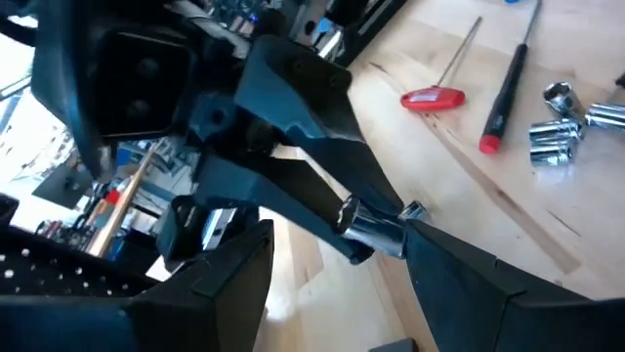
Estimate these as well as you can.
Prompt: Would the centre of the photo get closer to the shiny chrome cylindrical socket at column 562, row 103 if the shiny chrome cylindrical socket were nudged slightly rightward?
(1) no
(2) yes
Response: (1)

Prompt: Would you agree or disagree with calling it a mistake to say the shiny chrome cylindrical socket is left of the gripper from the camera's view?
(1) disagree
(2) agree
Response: (2)

